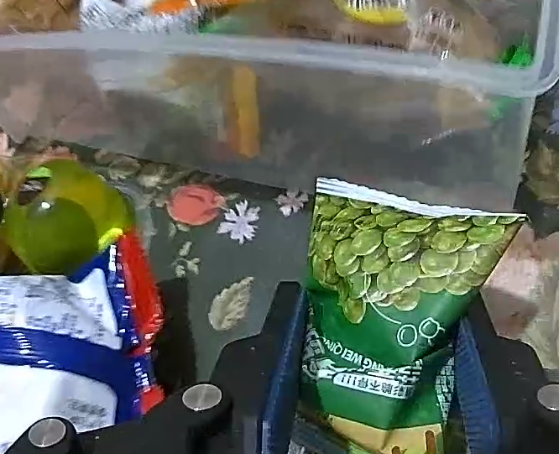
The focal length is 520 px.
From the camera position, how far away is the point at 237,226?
7.01 inches

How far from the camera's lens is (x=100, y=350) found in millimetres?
130

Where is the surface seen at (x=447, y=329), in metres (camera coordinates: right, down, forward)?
(0.033, 0.021, 0.099)

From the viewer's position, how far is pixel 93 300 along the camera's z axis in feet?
0.50

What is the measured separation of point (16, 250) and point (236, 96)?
10.1cm

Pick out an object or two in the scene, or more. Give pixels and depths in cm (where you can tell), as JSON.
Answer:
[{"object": "blue-and-white packet", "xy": [19, 357], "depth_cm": 12.0}, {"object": "green pea snack bag", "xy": [401, 315], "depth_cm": 10.4}, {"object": "clear plastic bin", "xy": [303, 87]}]

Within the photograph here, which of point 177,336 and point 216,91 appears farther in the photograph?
point 177,336

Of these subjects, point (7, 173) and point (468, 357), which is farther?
point (7, 173)

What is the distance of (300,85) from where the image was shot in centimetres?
12.0

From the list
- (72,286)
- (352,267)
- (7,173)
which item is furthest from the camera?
(7,173)

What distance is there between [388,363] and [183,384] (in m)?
0.07

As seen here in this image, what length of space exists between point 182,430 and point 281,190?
0.12m

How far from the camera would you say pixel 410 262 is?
10.8 cm

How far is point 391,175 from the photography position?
144 millimetres

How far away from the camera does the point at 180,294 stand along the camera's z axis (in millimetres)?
170

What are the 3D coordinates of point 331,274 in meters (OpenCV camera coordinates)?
(0.012, 0.011, 0.118)

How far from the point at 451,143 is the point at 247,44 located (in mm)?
54

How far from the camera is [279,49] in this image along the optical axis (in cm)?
11.4
